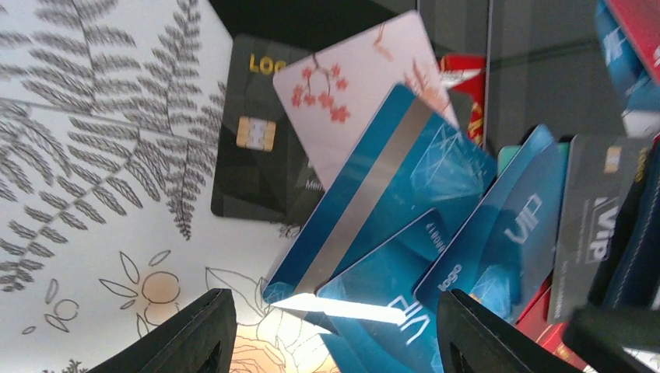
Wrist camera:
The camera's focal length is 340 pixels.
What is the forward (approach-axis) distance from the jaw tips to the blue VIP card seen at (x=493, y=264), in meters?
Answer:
Close to 0.038 m.
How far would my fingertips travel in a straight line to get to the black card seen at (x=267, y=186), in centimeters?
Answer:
4.2 cm away.
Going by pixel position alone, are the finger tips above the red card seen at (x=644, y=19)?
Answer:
No.
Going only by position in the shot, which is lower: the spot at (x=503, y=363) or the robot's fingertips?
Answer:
In the shot, the spot at (x=503, y=363) appears lower than the robot's fingertips.
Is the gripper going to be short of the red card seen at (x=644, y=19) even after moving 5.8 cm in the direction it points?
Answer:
Yes.
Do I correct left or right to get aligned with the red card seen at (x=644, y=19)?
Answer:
Should be right.
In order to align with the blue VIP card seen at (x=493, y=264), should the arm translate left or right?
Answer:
Should be right.
